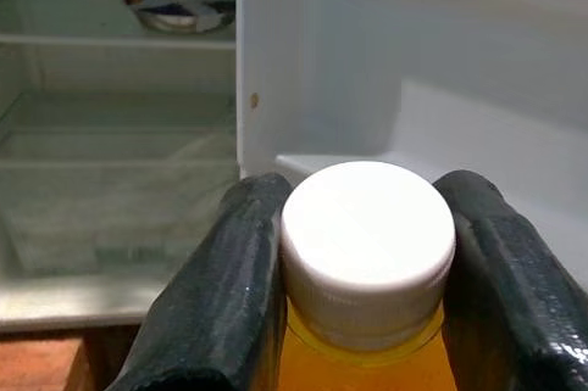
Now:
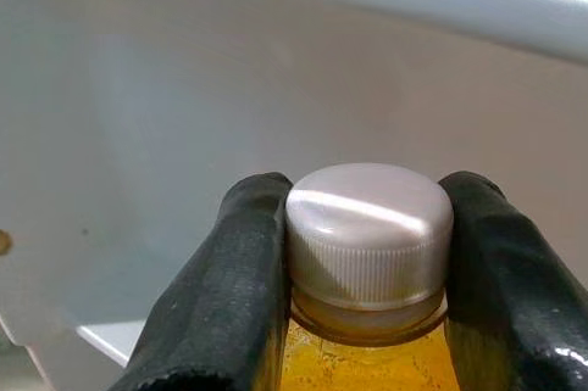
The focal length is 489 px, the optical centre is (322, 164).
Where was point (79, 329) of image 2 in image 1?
[277, 159]
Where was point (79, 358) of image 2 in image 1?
hidden
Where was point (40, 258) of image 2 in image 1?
[265, 116]
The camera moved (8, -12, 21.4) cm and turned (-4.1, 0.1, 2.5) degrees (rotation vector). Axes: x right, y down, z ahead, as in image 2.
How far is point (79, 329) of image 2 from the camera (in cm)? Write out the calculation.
Same point in image 1: (277, 159)
Lens distortion: small
With the camera's turn undone = (277, 159) rotated by (4.1, -0.1, -2.5) degrees = (275, 126)
Parallax in y = 126 - 329 = -203 px
Pixels from centre = 126 - 164 = -38 px
Depth = (focal length × move down - pixels from centre × move ahead) / parallax = (489 × (-12) - (-38) × 21.4) / (-203) = (-5868 - (-813.2)) / (-203) = -5054.8 / (-203) = 24.9 cm
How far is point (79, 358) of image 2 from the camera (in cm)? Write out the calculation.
Same point in image 1: hidden, so can't triangulate
Depth ≈ 27.5 cm
